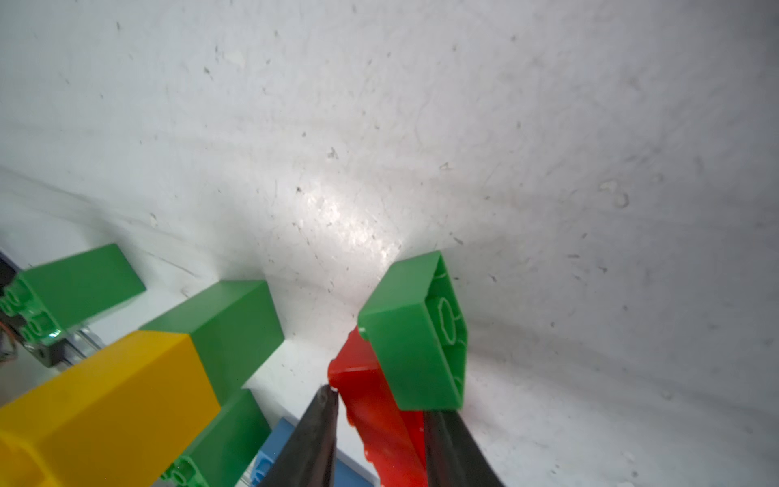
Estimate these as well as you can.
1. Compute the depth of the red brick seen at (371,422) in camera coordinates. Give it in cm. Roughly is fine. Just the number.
9
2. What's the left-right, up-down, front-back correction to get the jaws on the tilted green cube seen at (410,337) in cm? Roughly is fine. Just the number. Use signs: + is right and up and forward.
[1, 4, -1]
